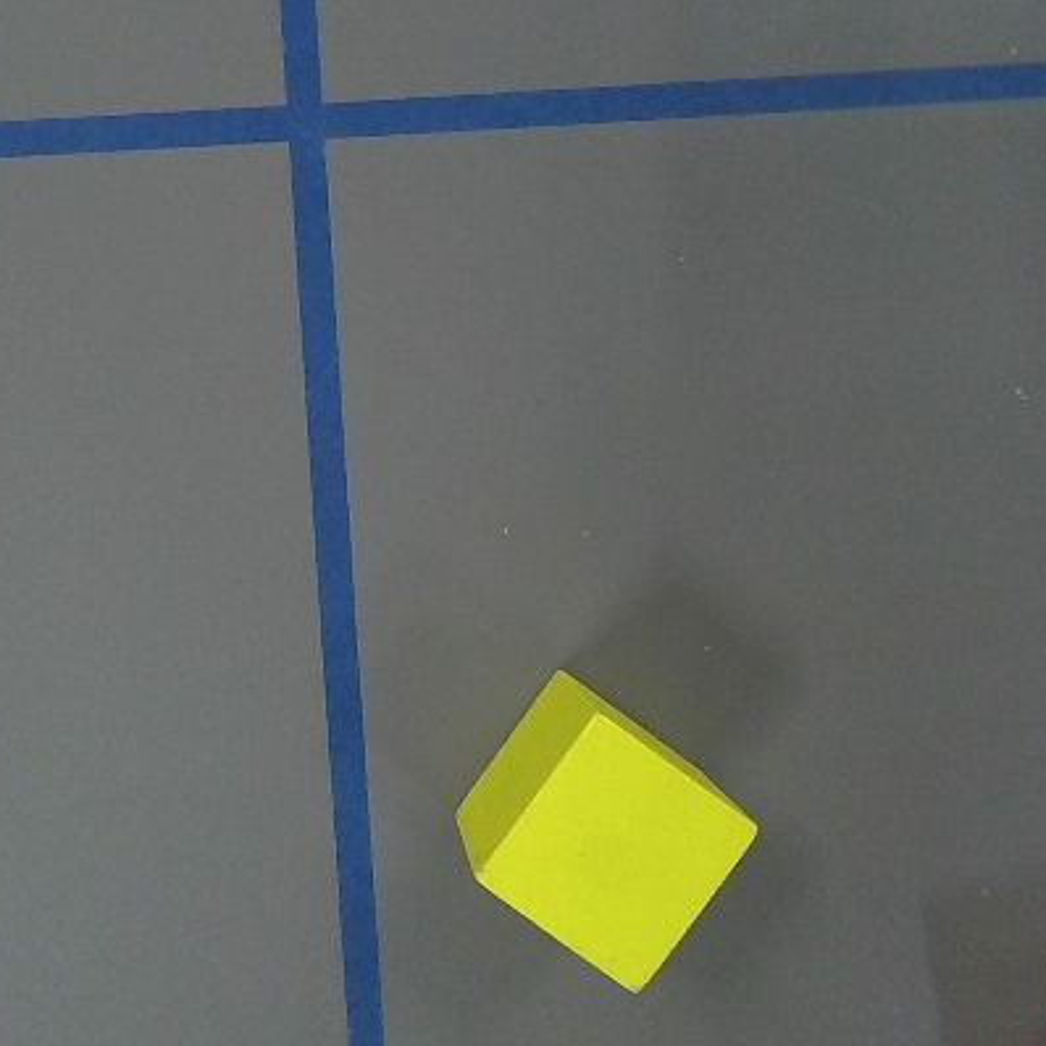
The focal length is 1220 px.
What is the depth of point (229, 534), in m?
0.336
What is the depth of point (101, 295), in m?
0.334
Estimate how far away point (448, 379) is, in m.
0.337
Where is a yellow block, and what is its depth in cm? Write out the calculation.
Location: (595, 829)
Edges: (494, 756), (702, 908)
Size in pixels = sqrt((702 - 494)^2 + (908 - 756)^2) = 258 px
True size ≈ 6.5 cm
Distance from the camera = focal length * true size / size in pixels = 1220 * 6.5 / 258 = 30.7 cm
